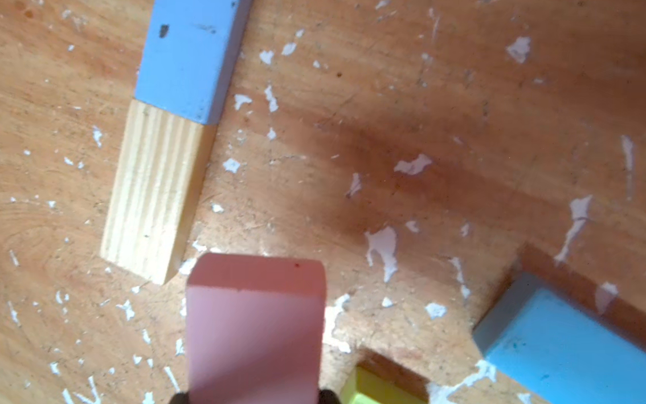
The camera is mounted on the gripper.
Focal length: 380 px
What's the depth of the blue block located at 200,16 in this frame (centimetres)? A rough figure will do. 12 centimeters
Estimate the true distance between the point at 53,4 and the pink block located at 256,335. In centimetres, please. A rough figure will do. 15 centimeters
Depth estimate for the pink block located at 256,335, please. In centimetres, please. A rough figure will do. 8 centimeters
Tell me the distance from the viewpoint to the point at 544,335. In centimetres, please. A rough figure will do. 13 centimeters
